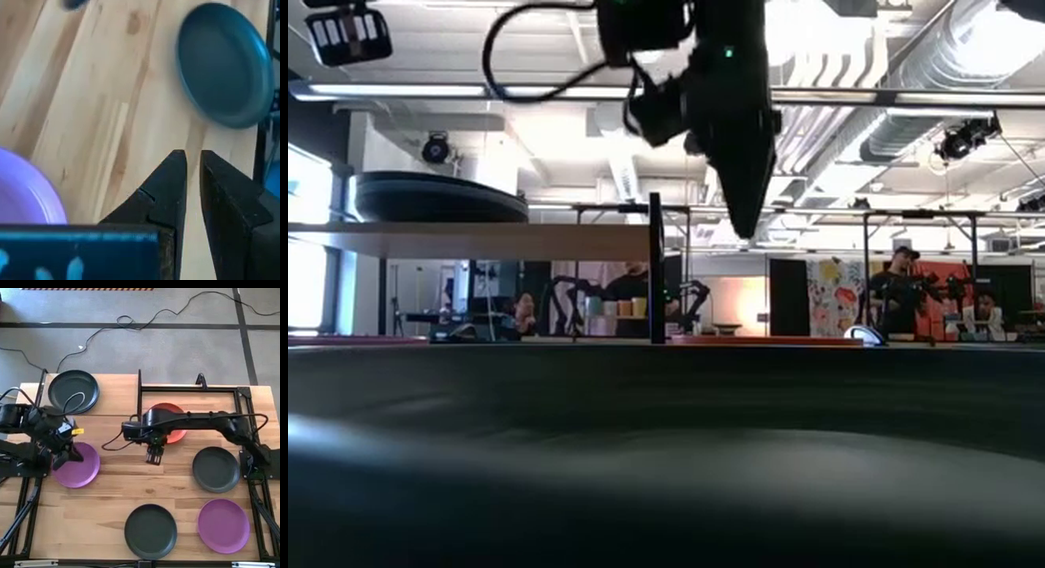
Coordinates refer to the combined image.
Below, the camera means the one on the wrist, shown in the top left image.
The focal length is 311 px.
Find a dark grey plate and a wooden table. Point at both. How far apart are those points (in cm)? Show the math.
Dark grey plate: pixel (225, 65), depth ≈ 49.3 cm
Wooden table: pixel (4, 50), depth ≈ 32.1 cm
Gap across the image ≈ 26.2 cm
Depth gap = 49.3 − 32.1 = 17.2 cm
Straight-line distance = √(gap across the image² + depth gap²) = √(26.2² + 17.2²) = 31.3 cm
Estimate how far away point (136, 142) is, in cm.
38.4
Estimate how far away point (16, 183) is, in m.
0.292
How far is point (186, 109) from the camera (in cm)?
43.9
